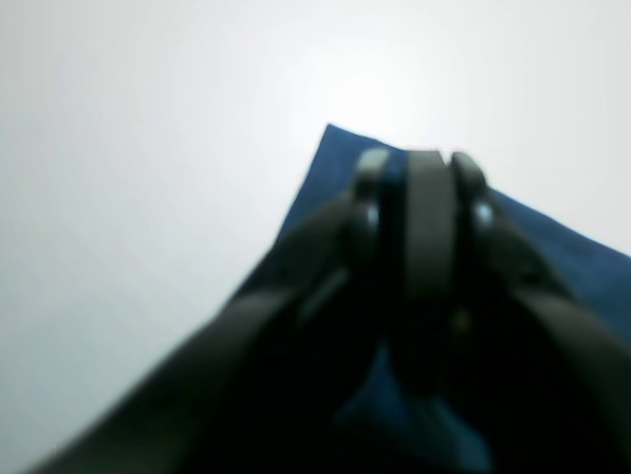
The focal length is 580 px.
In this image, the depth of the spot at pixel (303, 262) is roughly 9.1 cm.
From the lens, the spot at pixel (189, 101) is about 18.1 cm away.
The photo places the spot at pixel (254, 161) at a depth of 17.7 cm.
